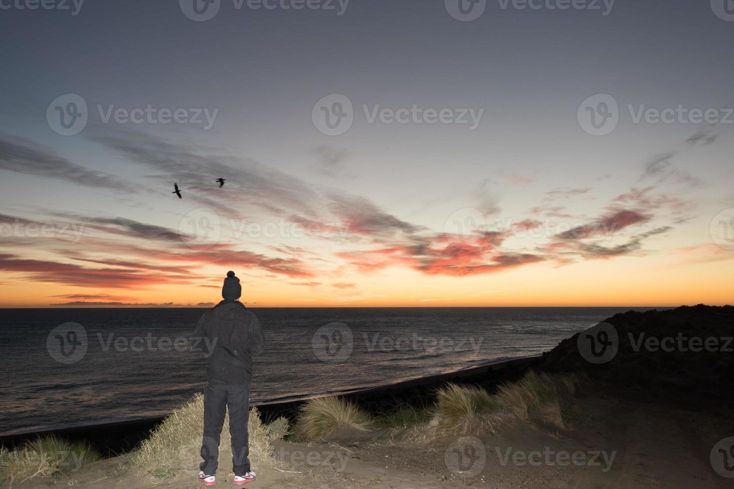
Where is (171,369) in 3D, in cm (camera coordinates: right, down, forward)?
(-1688, 1081, 3650)

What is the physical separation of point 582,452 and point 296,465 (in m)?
5.83

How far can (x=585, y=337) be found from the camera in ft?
80.9

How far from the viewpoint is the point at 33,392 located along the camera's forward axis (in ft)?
88.3

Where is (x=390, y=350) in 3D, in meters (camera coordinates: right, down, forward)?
(2.92, 13.05, 52.12)

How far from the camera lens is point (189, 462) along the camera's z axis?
6.13 m

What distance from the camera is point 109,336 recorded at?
7550cm

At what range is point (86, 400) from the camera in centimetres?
2484

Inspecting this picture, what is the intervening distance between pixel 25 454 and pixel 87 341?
72.8 m

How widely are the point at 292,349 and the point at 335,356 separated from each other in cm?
912

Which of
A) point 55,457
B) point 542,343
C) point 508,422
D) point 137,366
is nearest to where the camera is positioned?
point 55,457

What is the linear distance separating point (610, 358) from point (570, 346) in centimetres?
410

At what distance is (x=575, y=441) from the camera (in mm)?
9250

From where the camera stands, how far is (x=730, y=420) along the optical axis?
37.2 ft

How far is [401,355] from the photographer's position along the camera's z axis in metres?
47.1

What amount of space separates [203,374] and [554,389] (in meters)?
30.3

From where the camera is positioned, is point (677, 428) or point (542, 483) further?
point (677, 428)

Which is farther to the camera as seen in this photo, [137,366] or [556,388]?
[137,366]

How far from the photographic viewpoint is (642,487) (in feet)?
22.7

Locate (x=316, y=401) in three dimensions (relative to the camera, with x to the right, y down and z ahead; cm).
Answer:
(-126, 390, 1054)

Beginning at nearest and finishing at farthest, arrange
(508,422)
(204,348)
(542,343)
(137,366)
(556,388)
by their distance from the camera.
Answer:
(204,348), (508,422), (556,388), (137,366), (542,343)

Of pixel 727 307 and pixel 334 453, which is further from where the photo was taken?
pixel 727 307

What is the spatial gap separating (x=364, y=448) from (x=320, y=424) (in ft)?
6.25
